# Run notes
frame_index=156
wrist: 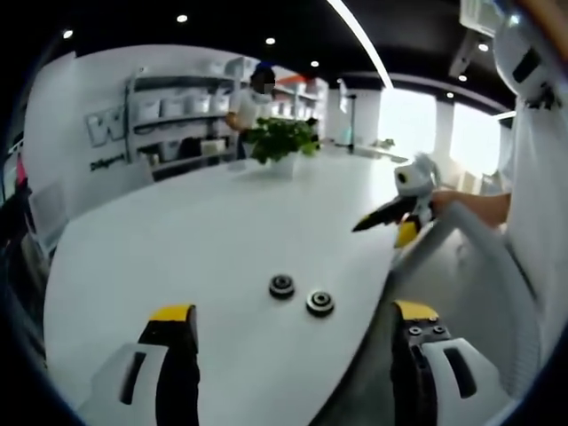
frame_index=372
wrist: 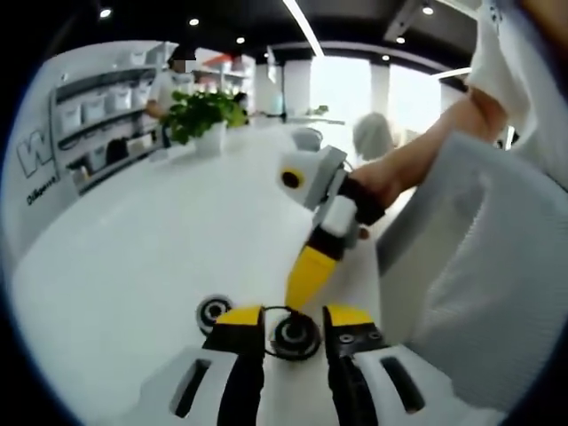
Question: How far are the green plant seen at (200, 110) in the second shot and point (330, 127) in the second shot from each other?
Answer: ~48.6 in

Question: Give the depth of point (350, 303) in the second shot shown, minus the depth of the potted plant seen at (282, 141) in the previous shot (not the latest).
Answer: -25.9 in

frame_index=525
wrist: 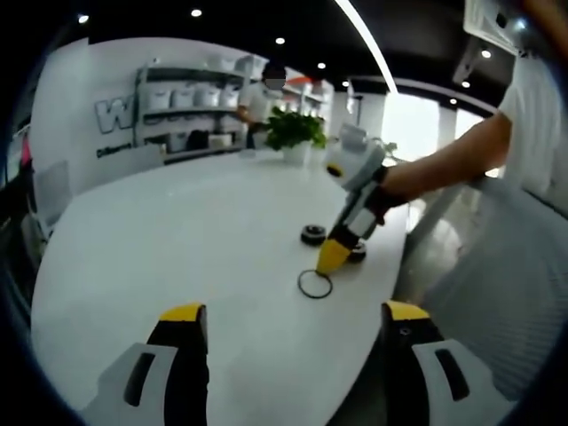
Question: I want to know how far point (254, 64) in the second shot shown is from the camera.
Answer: ~149.4 in

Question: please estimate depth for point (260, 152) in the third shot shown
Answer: ~53.8 in

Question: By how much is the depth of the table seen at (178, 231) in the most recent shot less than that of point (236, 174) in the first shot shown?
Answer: 26.7 in

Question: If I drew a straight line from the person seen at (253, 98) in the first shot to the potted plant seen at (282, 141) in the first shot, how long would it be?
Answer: ~39.2 in

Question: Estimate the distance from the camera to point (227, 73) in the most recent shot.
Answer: ~72.4 in

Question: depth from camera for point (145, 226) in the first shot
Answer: ~18.2 in

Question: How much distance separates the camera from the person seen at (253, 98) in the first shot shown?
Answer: ~57.1 in

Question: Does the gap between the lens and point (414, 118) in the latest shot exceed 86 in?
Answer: yes

